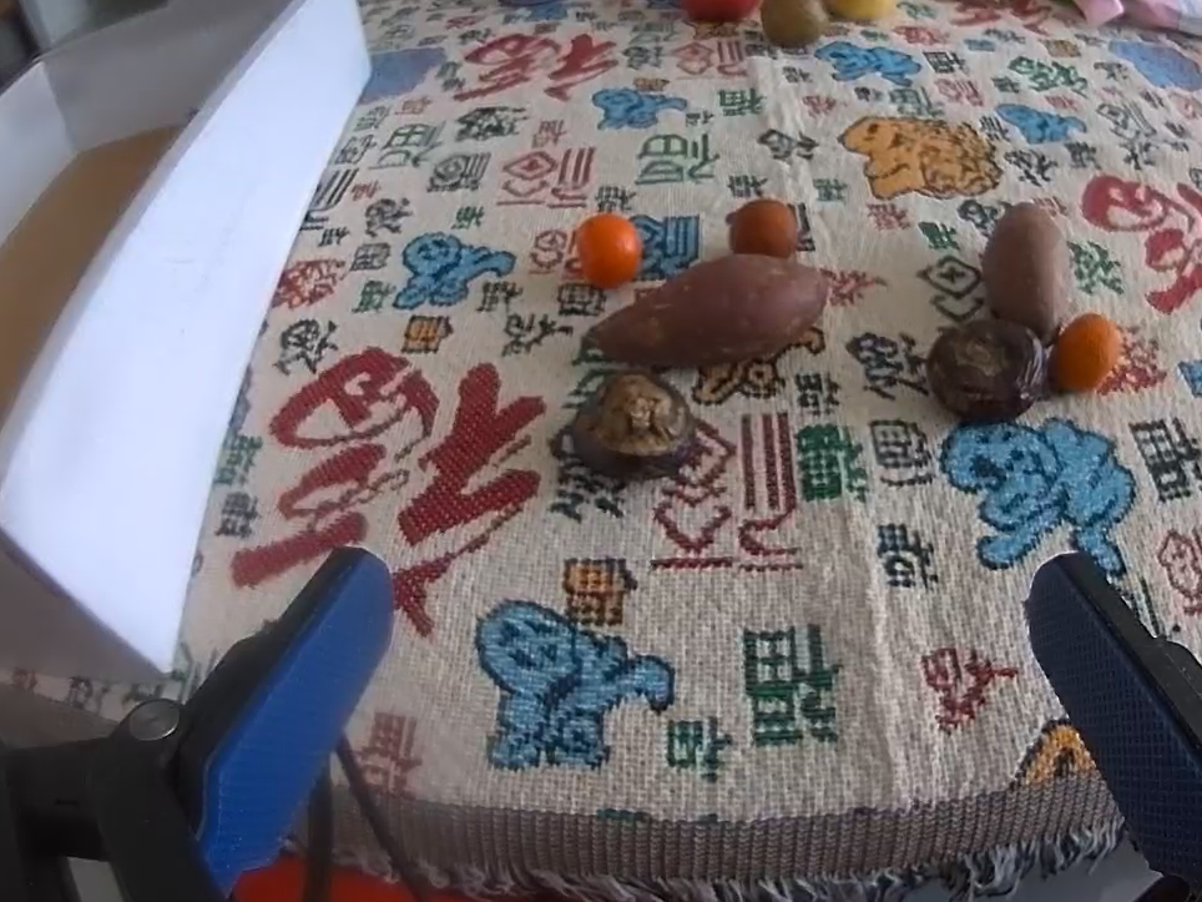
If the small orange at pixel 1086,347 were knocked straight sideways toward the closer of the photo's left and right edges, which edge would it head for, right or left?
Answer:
Right
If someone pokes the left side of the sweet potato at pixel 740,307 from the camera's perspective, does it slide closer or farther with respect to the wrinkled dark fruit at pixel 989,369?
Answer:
Closer
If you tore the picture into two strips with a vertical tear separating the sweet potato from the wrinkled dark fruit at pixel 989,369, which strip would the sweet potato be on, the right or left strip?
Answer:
Left
